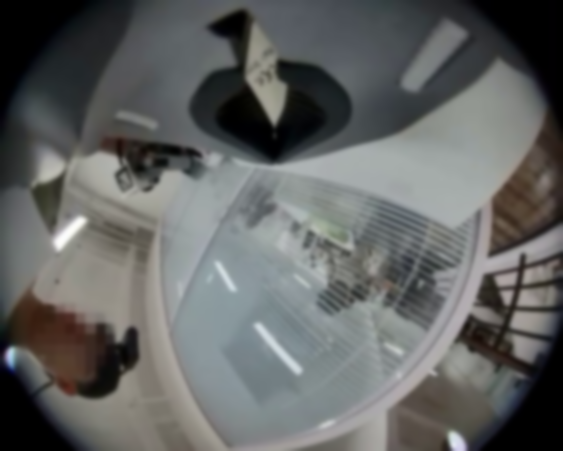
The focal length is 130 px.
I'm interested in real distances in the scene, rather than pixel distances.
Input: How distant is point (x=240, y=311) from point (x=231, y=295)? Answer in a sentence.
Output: It's about 0.103m.
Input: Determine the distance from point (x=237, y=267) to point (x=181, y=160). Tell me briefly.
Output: Close to 0.559m.
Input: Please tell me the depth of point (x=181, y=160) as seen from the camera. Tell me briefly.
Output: 0.221m, roughly.
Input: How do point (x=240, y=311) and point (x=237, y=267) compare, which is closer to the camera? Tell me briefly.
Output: Looks like point (x=240, y=311).
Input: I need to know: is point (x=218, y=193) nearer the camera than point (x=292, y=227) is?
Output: No
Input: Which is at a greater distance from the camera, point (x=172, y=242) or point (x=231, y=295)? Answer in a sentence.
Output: It's point (x=172, y=242).
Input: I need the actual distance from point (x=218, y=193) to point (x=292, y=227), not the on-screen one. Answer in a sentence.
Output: It's about 0.755m.
